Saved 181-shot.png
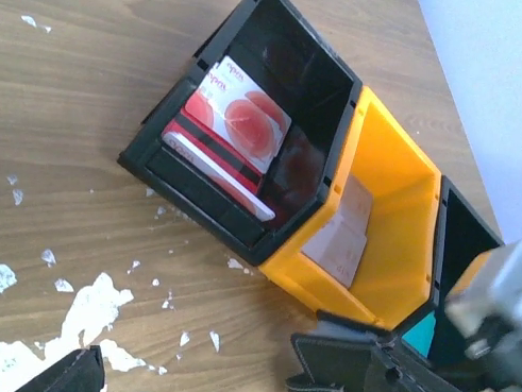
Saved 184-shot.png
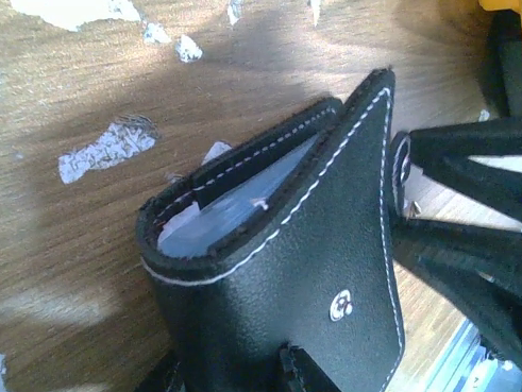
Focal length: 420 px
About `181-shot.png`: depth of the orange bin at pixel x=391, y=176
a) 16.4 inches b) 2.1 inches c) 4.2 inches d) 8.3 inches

a)

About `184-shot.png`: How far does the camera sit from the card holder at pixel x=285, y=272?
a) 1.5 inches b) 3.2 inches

b)

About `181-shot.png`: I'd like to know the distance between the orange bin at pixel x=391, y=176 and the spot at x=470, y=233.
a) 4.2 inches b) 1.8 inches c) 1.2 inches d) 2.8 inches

a)

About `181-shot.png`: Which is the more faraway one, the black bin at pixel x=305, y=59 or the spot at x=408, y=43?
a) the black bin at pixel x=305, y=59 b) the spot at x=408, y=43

b)

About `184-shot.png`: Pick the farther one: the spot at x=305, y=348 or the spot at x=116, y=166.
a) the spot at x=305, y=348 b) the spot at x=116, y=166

a)

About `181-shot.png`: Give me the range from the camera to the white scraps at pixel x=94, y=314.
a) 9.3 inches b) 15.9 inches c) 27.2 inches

a)

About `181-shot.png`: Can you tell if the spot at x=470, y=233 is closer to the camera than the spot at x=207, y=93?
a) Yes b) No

b)

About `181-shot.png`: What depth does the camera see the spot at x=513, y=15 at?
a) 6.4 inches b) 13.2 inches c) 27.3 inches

c)

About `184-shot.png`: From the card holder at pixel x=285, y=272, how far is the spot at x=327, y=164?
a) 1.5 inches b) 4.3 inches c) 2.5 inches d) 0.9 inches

d)

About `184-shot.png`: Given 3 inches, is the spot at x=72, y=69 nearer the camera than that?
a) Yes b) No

a)

